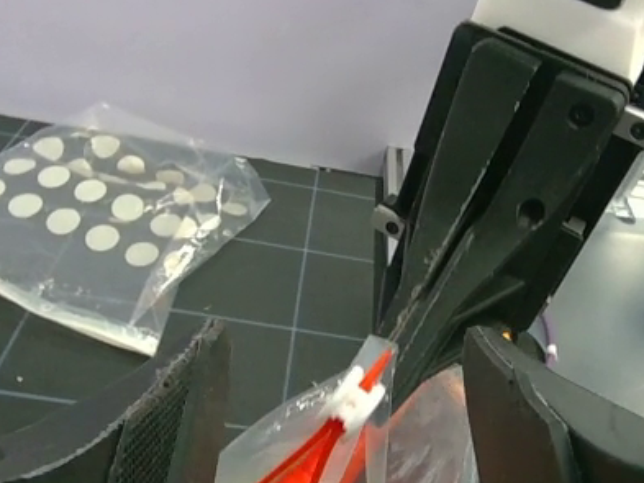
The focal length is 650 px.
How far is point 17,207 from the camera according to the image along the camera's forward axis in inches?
24.14

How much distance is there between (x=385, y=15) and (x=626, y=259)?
38.1 centimetres

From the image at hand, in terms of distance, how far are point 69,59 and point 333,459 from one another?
0.71 meters

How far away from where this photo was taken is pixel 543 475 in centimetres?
8.5

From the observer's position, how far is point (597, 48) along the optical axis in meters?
0.20

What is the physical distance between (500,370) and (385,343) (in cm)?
8.3

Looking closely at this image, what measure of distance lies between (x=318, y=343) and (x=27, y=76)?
0.49 metres

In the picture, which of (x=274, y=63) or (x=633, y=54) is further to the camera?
(x=274, y=63)

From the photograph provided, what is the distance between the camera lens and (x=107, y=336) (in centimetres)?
52.0

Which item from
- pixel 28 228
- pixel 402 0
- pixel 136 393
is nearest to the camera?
pixel 136 393

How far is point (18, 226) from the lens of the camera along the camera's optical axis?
0.60m

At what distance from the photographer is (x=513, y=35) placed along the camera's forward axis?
21.1 cm

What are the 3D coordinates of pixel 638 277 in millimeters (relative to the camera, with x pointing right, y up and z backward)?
(349, -40, -686)

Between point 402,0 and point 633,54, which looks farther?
point 402,0

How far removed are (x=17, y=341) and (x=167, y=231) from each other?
166mm

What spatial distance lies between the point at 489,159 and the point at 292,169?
1.800ft

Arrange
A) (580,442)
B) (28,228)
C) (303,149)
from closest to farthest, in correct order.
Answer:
(580,442)
(28,228)
(303,149)

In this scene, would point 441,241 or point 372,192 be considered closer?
point 441,241

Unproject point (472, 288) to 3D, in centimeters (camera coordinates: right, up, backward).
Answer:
(4.7, -1.5, -19.6)

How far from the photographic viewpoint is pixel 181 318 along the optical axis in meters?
0.56

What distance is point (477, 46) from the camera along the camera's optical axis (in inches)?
7.91

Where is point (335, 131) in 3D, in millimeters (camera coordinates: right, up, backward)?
(17, 134, -795)

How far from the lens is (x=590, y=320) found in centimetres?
62.4
